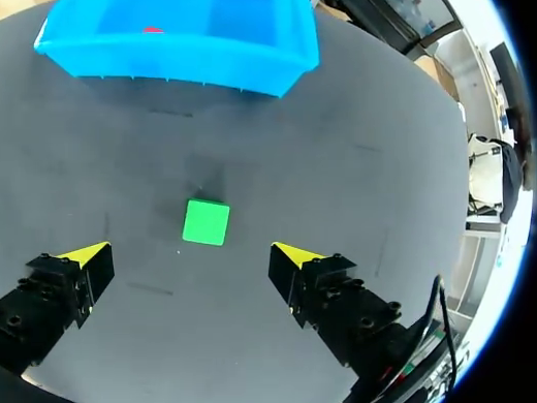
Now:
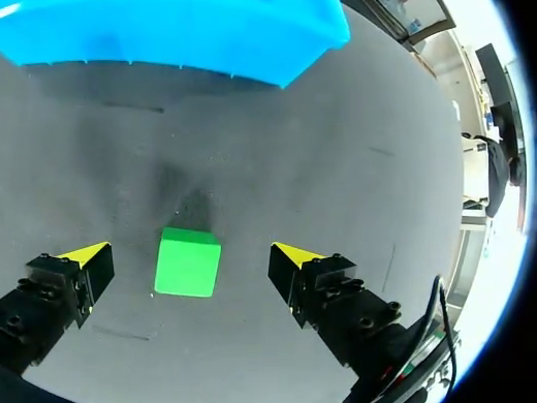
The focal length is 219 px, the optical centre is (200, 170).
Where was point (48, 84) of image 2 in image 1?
[100, 92]
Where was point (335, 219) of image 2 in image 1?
[322, 201]
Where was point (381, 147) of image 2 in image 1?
[368, 145]
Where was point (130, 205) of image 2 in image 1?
[166, 182]
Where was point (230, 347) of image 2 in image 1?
[236, 305]
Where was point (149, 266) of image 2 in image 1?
[177, 228]
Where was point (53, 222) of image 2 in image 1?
[104, 196]
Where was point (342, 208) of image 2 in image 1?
[329, 193]
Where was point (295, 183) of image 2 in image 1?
[288, 170]
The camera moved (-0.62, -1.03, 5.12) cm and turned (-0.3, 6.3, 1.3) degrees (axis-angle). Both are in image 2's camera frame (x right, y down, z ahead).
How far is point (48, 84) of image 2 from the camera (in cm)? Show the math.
Same point in image 1: (100, 92)
Lens distortion: too large to triangulate
Depth by eye ~ 11.9 cm
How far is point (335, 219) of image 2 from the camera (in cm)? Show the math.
Same point in image 1: (322, 201)
Lens distortion: too large to triangulate
Depth by eye ~ 13.3 cm
